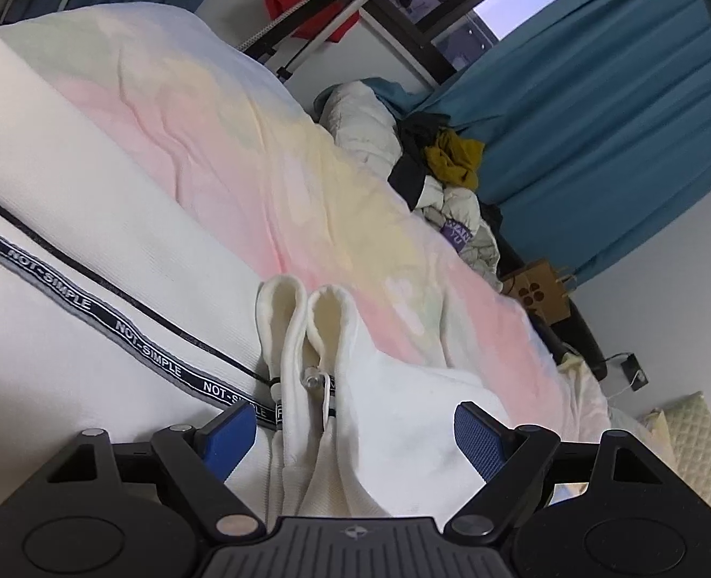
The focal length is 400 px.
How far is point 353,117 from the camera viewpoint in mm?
1144

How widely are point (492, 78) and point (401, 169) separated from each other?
0.64 metres

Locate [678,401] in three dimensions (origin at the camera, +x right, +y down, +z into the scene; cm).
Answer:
(138.7, 45.6, 127.7)

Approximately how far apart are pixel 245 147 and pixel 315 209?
0.356 feet

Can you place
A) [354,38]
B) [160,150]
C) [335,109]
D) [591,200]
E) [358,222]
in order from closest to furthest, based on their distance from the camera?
[160,150], [358,222], [335,109], [354,38], [591,200]

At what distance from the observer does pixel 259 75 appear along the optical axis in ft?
1.73

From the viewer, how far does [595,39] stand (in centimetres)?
124.2

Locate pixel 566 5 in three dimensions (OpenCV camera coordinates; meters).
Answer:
(0.825, -1.138, 1.146)

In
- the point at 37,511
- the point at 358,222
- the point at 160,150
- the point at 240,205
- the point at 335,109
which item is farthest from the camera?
the point at 335,109

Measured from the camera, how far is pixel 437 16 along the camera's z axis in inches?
56.67

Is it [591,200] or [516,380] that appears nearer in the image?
[516,380]

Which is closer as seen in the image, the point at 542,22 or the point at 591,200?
the point at 542,22

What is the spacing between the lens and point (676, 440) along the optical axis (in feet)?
3.75

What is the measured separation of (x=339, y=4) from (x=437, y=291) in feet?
3.53

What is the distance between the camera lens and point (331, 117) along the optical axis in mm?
1147

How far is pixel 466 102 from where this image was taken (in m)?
1.44

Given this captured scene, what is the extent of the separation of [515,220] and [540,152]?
37.2 cm

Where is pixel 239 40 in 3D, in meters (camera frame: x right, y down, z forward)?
(-0.459, -0.995, 1.353)

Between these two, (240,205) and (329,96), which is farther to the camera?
(329,96)

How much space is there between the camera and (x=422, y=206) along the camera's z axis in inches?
48.77

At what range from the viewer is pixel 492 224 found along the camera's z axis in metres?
1.48

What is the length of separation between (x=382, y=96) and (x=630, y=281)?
1.62 meters

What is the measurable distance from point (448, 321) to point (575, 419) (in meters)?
0.60
